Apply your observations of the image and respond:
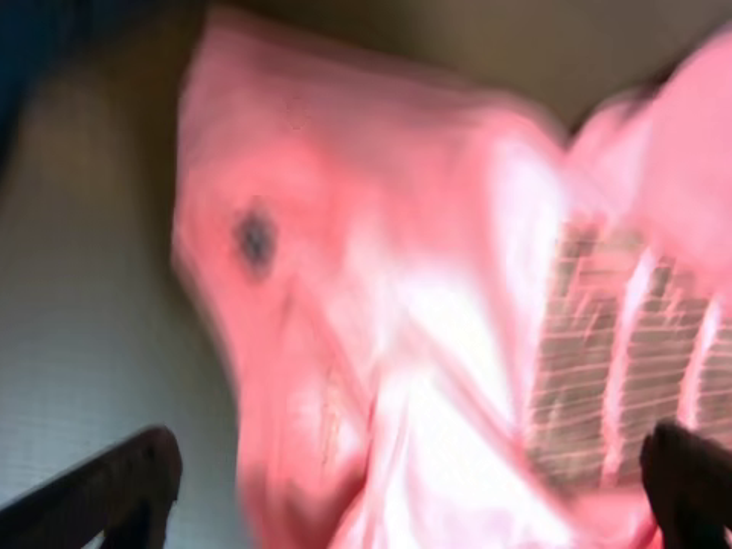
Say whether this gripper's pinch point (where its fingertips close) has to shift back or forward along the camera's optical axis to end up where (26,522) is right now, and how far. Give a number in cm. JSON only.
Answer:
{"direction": "back", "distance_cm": 3.2}

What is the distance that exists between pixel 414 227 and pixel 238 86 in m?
0.102

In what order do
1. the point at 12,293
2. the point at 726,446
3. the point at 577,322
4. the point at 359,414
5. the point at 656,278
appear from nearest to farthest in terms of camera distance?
the point at 12,293
the point at 359,414
the point at 577,322
the point at 656,278
the point at 726,446

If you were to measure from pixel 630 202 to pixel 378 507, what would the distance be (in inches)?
9.33

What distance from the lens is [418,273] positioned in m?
0.251

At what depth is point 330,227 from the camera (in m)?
0.234

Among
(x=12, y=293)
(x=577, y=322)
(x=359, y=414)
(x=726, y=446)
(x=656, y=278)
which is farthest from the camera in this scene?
(x=726, y=446)

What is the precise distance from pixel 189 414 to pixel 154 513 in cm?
13.3

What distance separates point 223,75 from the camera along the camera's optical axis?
8.45 inches

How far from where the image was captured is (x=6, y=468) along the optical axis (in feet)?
0.637

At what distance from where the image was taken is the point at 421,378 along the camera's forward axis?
255 mm

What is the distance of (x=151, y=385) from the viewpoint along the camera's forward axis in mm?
210

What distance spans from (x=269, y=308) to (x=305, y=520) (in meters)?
0.103

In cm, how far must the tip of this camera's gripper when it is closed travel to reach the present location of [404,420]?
16.3

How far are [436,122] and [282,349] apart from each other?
0.136m

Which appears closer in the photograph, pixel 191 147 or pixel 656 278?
pixel 191 147

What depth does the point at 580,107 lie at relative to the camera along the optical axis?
11.21 inches

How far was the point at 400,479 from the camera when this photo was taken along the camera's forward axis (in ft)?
0.830

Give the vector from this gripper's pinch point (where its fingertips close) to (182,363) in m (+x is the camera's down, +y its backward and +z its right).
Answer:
(0.003, -0.119, -0.084)

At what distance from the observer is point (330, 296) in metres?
0.235

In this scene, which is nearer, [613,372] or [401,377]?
[401,377]

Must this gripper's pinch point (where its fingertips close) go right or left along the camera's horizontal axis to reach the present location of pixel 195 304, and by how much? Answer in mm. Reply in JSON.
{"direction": "left", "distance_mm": 79}

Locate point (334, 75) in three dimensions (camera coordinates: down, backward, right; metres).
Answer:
(-0.092, -0.231, -0.014)

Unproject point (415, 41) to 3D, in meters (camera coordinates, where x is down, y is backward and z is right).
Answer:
(-0.116, -0.245, 0.025)

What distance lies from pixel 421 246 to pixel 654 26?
0.733 feet

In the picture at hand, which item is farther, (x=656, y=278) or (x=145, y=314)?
(x=656, y=278)

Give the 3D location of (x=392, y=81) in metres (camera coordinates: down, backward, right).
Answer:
(-0.094, -0.242, 0.013)
